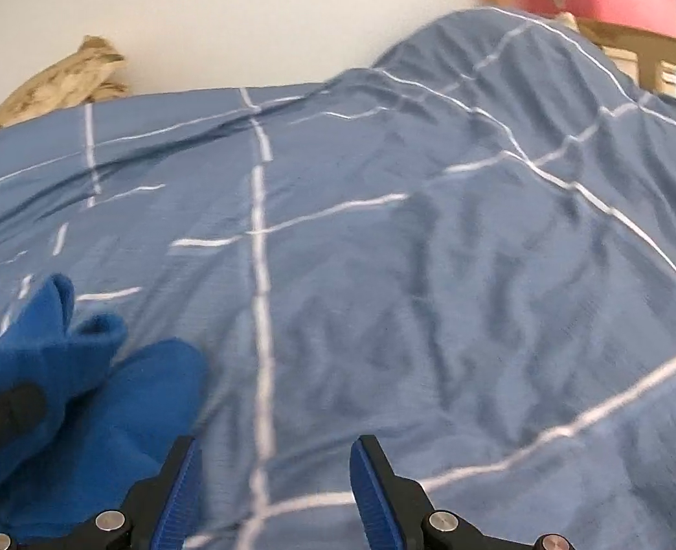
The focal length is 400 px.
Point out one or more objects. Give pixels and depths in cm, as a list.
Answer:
- blue checked duvet (464,279): 28.0 cm

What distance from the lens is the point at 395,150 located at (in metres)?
0.482

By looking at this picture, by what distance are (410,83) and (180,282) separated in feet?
2.060

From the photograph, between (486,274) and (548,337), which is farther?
(486,274)

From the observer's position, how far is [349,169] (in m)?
0.463

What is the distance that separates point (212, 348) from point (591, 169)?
435 mm

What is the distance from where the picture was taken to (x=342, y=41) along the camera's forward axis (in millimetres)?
958

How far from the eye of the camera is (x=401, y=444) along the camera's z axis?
0.604ft

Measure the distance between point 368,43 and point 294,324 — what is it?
38.17 inches

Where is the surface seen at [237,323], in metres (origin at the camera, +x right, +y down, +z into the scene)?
(-0.076, 0.037, 0.296)

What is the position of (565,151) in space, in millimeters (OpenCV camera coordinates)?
(287, -161, 426)

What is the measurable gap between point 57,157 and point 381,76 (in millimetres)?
697

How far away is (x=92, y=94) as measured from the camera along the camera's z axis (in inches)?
27.32

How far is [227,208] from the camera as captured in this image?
41.1cm

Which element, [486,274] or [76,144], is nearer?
[486,274]

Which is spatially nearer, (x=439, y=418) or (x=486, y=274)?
(x=439, y=418)

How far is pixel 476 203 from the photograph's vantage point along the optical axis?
0.355 m

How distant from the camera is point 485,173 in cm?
39.4
